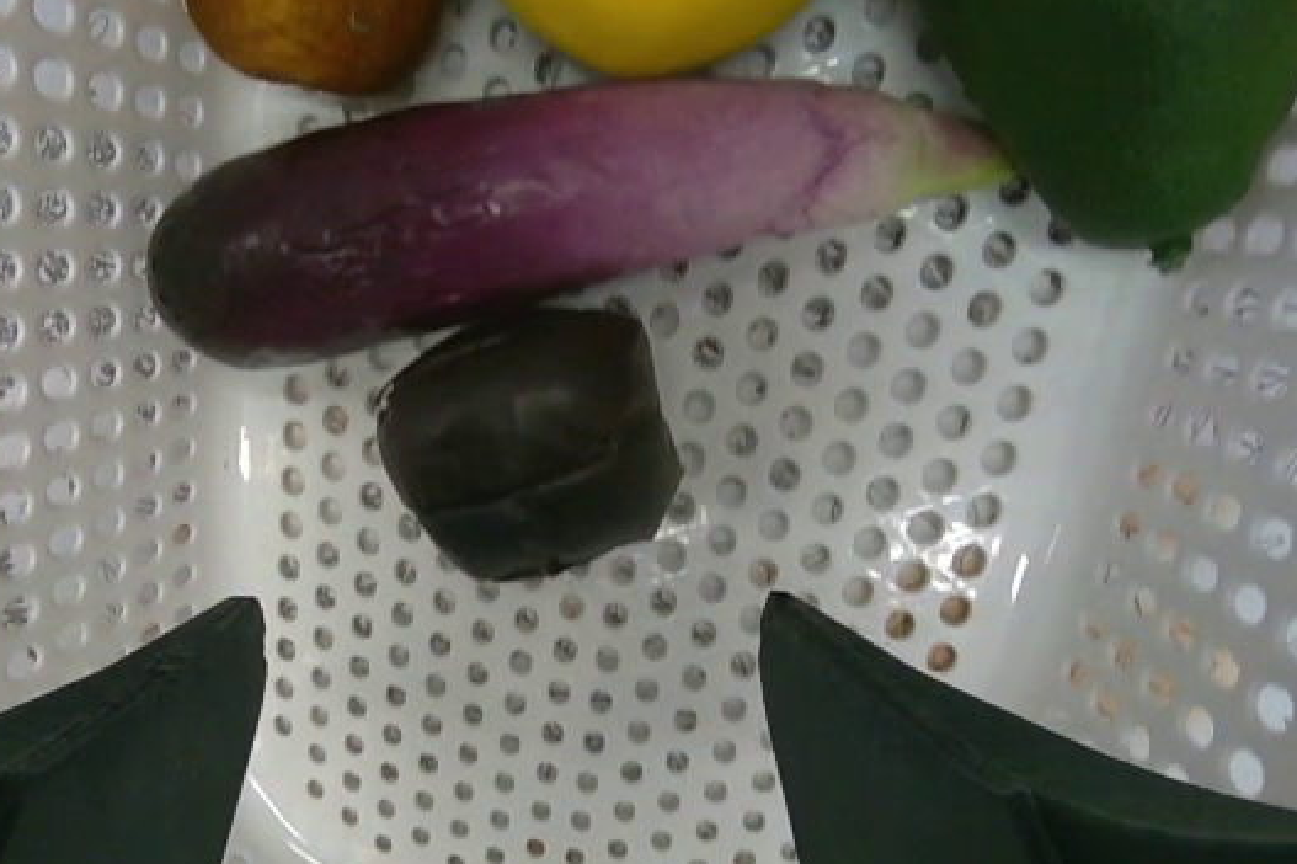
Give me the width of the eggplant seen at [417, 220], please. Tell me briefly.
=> Somewhere near 1.4in.
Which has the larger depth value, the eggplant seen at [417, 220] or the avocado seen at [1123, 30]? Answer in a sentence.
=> The farther one is the eggplant.
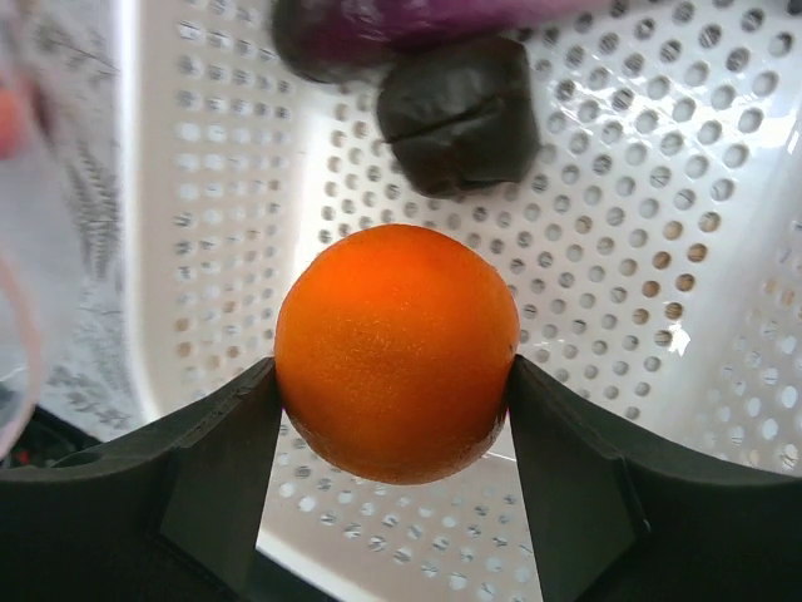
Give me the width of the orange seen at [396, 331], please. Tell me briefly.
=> Somewhere near 2.4in.
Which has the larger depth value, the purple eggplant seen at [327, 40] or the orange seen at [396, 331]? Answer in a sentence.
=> The farther one is the purple eggplant.
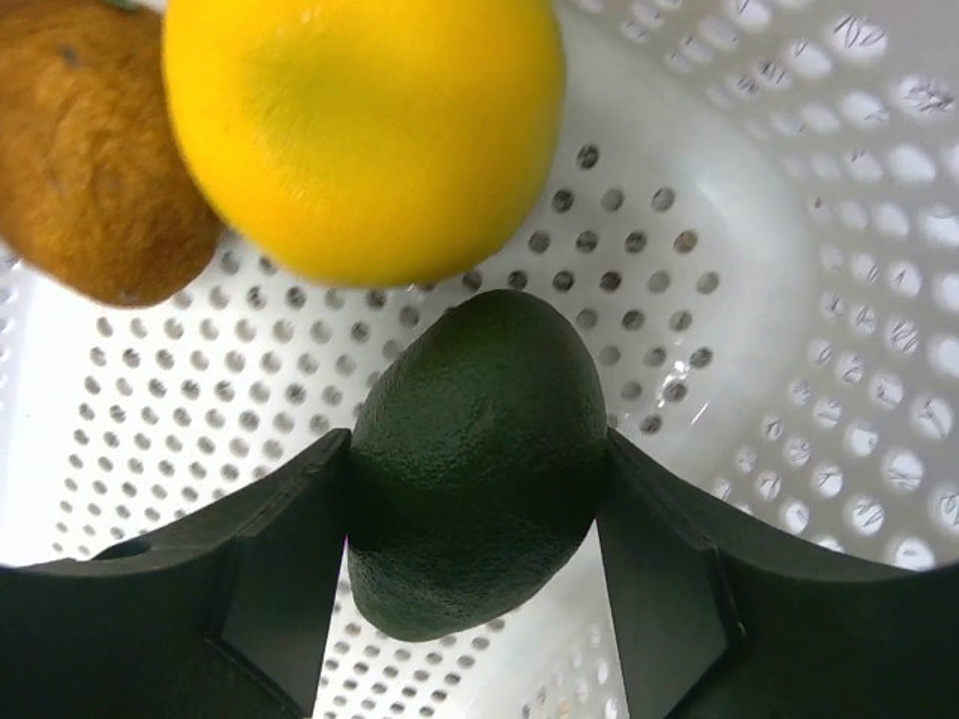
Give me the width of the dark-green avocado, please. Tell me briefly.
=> Somewhere near 2.1in.
